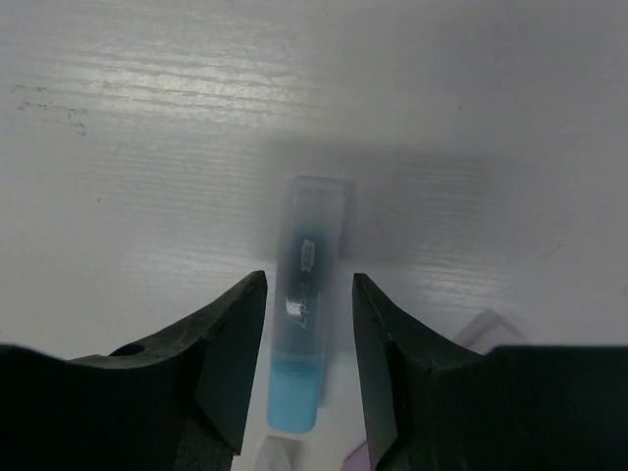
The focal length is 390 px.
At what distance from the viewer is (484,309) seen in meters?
0.169

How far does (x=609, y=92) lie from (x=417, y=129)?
2.71 inches

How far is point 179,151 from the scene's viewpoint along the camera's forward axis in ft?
0.486

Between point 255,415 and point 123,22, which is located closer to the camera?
point 123,22

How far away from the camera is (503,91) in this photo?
0.450 feet

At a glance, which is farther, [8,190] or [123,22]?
[8,190]

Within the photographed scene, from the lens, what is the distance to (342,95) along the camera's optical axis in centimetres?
13.9

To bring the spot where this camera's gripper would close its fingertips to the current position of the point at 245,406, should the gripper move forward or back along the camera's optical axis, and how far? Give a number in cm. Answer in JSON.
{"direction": "back", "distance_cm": 3.3}

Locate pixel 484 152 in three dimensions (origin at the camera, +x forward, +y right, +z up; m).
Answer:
(0.145, 0.061, 0.030)

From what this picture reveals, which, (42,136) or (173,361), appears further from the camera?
(42,136)

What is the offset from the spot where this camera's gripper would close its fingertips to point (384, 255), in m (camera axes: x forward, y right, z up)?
(0.012, 0.031, 0.010)

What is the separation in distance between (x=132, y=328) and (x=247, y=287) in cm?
8.9

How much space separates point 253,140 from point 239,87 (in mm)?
19

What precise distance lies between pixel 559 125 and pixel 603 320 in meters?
0.092

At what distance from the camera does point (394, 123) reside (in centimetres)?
14.2

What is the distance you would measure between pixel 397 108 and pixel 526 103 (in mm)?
46

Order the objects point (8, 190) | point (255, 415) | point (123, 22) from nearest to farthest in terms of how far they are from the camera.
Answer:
point (123, 22)
point (8, 190)
point (255, 415)

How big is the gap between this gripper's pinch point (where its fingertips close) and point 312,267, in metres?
0.007

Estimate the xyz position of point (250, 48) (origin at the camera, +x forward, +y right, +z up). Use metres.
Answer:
(0.134, -0.025, 0.065)

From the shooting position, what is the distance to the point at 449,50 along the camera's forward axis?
0.133 m

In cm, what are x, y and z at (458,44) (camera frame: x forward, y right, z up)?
(13.2, 4.7, 6.5)

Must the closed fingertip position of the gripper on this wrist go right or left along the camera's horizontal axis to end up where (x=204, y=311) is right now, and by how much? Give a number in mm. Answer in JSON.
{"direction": "left", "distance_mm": 26}

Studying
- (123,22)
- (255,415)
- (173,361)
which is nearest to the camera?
(173,361)

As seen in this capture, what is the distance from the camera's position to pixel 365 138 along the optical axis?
0.474 ft

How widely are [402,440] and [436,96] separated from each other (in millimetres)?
115

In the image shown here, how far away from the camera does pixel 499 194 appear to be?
5.93 inches

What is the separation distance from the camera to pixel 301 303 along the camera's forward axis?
15.8 centimetres
